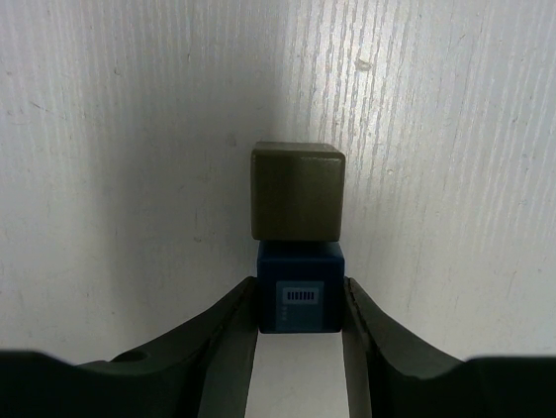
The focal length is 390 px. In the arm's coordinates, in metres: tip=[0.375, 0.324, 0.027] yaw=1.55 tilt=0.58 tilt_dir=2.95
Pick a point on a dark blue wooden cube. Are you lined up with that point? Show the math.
Dark blue wooden cube: at (301, 278)
Going straight down, the gripper lands at: (300, 286)
Gap right in the image ≈ 0.000 m
Gap up in the image ≈ 0.009 m
Image right, in the arm's axes = (cos(yaw), sin(yaw)) = (cos(1.55), sin(1.55)) = (0.021, 1.000)
Image up, in the arm's axes = (-sin(yaw), cos(yaw)) = (-1.000, 0.021)
Move = gap right × image right + gap up × image up = 0.000 × (0.021, 1.000) + 0.009 × (-1.000, 0.021) = (-0.009, 0.000) m
Target = tip + move = (0.375, 0.324) + (-0.009, 0.000) = (0.366, 0.324) m
Length of the move = √((-0.009)² + 0.000²) = 0.009 m
Lined up (within 0.02 m)? 0.009 < 0.02, so yes
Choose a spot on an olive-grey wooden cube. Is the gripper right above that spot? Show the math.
Olive-grey wooden cube: at (298, 188)
Going straight down, the gripper lands at: (300, 286)
Gap right in the image ≈ -0.001 m
Gap up in the image ≈ 0.040 m
Image right, in the arm's axes = (cos(yaw), sin(yaw)) = (cos(1.55), sin(1.55)) = (0.021, 1.000)
Image up, in the arm's axes = (-sin(yaw), cos(yaw)) = (-1.000, 0.021)
Move = gap right × image right + gap up × image up = -0.001 × (0.021, 1.000) + 0.040 × (-1.000, 0.021) = (-0.040, 0.000) m
Target = tip + move = (0.375, 0.324) + (-0.040, 0.000) = (0.335, 0.324) m
Length of the move = √((-0.040)² + 0.000²) = 0.040 m
Lined up (within 0.02 m)? 0.040 ≥ 0.02, so no
